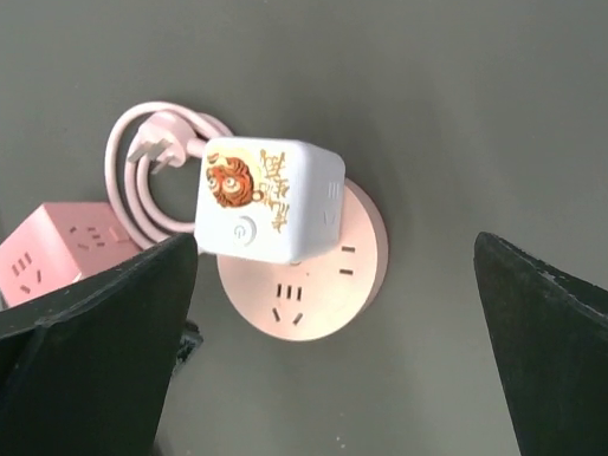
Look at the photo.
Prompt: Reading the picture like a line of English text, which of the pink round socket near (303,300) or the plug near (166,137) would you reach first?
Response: the plug

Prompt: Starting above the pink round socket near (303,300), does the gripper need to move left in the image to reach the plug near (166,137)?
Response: yes

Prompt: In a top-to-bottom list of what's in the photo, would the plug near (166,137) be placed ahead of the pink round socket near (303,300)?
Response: yes

